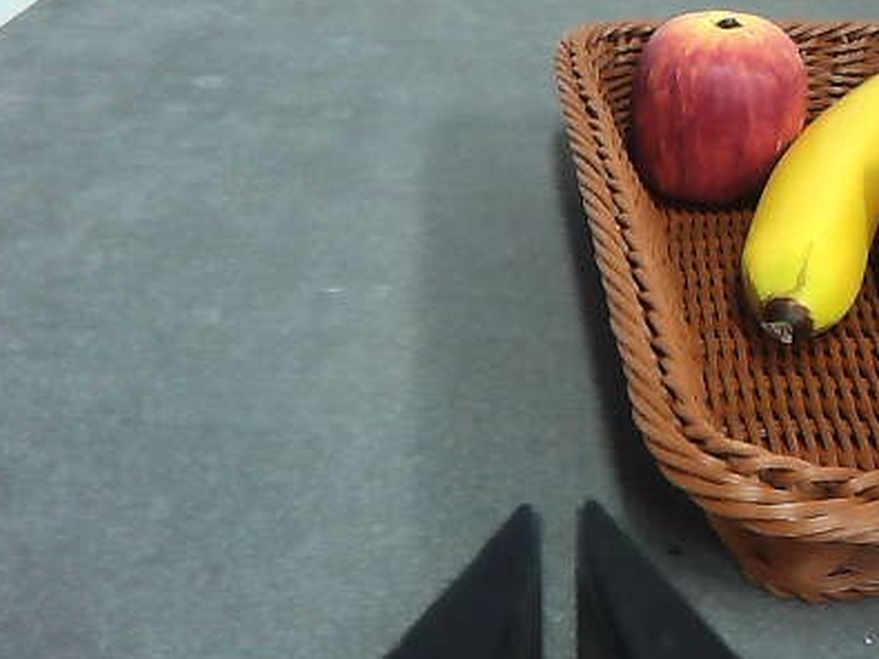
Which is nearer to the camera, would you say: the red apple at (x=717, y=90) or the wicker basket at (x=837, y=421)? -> wicker basket
